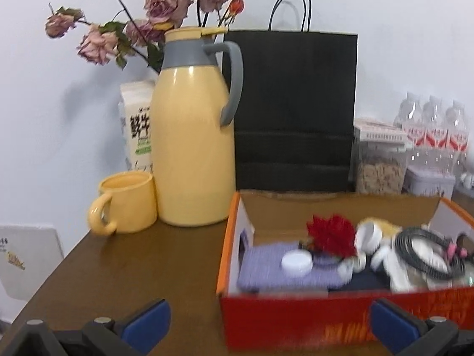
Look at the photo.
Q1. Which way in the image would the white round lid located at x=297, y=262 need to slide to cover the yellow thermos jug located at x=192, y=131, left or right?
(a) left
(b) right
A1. (a) left

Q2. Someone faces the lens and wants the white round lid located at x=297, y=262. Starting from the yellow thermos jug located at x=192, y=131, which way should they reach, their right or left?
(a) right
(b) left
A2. (b) left

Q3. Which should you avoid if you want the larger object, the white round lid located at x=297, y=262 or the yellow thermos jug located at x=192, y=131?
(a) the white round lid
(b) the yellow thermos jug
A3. (a) the white round lid

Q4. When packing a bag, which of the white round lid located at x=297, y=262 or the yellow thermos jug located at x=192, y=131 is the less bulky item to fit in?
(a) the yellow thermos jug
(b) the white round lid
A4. (b) the white round lid

